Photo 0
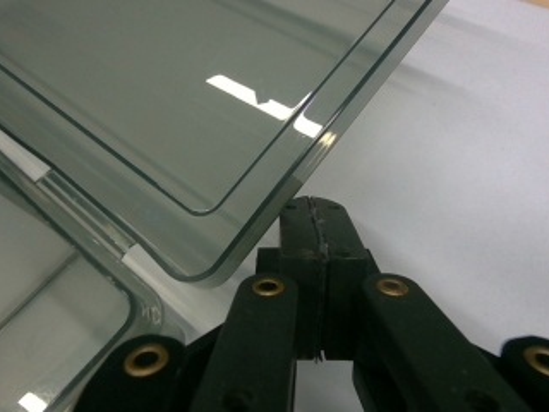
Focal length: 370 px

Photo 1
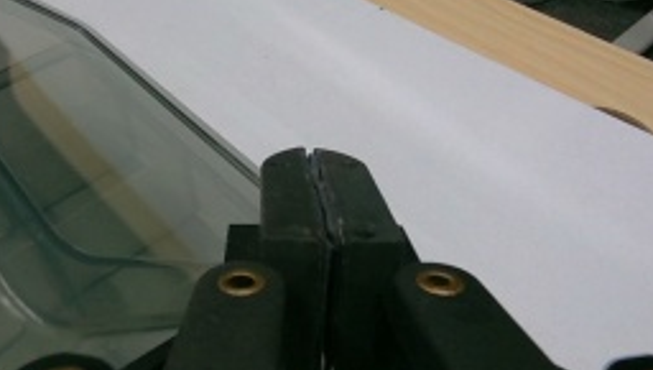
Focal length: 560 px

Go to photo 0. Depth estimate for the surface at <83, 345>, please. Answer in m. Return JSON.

{"estimate_m": 0.088}

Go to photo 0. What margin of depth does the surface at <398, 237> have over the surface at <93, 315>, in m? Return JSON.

{"estimate_m": 0.025}

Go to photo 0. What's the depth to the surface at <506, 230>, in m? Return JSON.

{"estimate_m": 0.115}

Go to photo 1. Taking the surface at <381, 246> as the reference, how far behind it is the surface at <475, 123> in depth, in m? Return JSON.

{"estimate_m": 0.207}

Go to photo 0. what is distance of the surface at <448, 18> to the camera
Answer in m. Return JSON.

{"estimate_m": 0.162}

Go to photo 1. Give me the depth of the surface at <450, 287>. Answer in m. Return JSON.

{"estimate_m": 0.072}

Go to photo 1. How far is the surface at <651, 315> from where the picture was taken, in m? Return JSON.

{"estimate_m": 0.223}

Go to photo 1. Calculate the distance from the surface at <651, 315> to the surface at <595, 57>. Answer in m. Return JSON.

{"estimate_m": 0.198}

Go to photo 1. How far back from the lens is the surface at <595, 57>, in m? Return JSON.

{"estimate_m": 0.365}

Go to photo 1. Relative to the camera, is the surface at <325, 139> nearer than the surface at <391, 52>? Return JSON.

{"estimate": true}

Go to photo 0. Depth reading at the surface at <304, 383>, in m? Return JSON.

{"estimate_m": 0.097}

